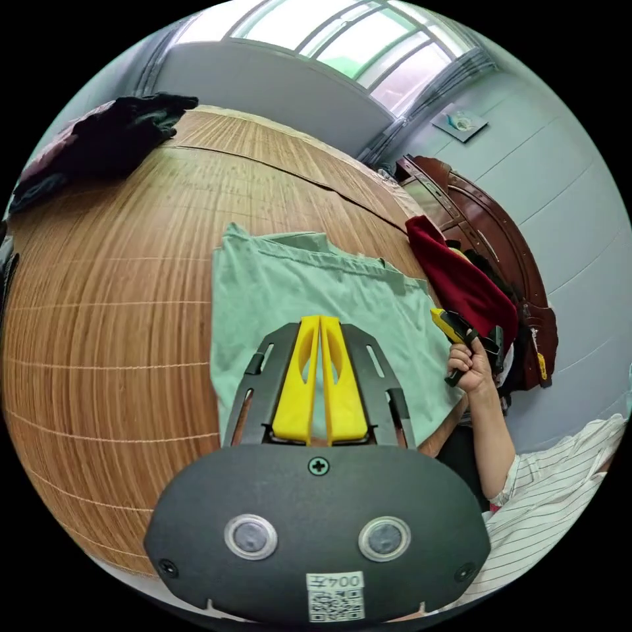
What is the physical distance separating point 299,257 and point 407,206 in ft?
5.18

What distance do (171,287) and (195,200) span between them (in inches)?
8.03

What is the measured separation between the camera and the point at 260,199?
1.169 ft

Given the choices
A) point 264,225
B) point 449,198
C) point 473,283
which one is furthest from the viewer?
point 449,198

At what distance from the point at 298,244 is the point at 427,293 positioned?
0.49 meters

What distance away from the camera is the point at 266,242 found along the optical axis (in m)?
0.30

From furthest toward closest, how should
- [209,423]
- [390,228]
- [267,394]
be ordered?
[390,228], [209,423], [267,394]

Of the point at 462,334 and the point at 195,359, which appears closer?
the point at 195,359

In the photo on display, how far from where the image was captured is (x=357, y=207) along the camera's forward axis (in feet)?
2.10

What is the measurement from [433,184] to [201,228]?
2.12m

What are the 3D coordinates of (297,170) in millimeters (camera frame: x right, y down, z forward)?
(-73, -542, 528)

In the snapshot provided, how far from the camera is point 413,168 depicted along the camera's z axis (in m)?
1.47

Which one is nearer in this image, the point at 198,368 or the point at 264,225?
the point at 198,368

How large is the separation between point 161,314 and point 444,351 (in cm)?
65.8

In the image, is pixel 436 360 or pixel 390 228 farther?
pixel 390 228

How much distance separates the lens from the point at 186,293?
20.3 centimetres

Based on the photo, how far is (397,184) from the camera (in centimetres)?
152.5

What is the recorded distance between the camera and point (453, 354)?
1.131ft

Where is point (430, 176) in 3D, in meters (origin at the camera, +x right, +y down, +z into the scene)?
(1.214, -1.561, 1.397)

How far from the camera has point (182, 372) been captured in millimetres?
167

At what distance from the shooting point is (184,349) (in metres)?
0.18

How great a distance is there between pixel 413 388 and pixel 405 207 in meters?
1.56

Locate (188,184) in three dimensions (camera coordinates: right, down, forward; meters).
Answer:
(-0.270, -0.287, 0.265)
